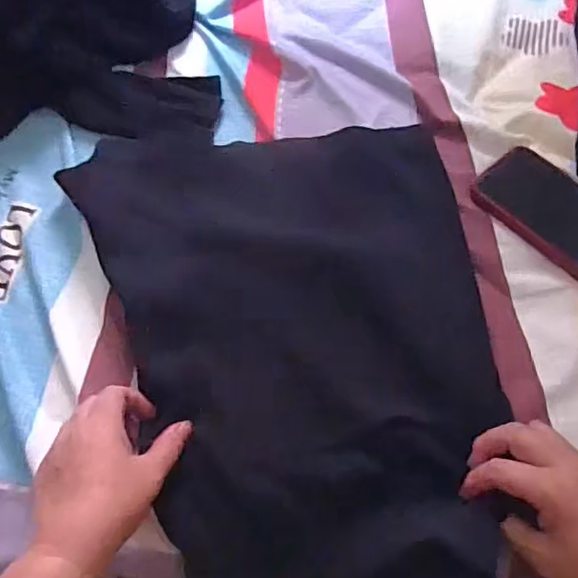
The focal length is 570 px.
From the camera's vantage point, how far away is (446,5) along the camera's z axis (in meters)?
0.619

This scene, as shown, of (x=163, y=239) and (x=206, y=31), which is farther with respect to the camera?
(x=206, y=31)

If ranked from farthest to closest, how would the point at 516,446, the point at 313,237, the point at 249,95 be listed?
the point at 249,95, the point at 313,237, the point at 516,446

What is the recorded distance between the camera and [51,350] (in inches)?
18.00

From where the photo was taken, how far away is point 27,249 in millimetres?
504

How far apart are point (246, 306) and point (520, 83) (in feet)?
1.169

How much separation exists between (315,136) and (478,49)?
208 mm

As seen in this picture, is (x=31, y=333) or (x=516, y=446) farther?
(x=31, y=333)

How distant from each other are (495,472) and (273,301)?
0.219 m

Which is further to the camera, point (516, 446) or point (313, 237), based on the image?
point (313, 237)

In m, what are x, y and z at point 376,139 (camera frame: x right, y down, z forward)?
(0.083, -0.142, 0.538)

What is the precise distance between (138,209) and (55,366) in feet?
0.489

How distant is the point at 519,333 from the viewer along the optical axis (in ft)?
1.472

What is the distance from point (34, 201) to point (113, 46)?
197mm

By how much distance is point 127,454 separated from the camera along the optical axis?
1.196ft

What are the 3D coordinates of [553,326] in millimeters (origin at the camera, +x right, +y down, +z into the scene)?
(209, 30, 447)

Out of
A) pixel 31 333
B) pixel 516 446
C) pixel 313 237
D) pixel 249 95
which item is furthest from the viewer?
pixel 249 95

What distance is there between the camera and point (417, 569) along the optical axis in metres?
0.368

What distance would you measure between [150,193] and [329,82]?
217 mm

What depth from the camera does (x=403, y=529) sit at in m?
0.381

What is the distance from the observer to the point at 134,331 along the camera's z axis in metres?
0.464

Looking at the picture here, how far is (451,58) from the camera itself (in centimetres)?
59.1

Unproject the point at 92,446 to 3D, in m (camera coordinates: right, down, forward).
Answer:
(-0.121, 0.097, 0.363)
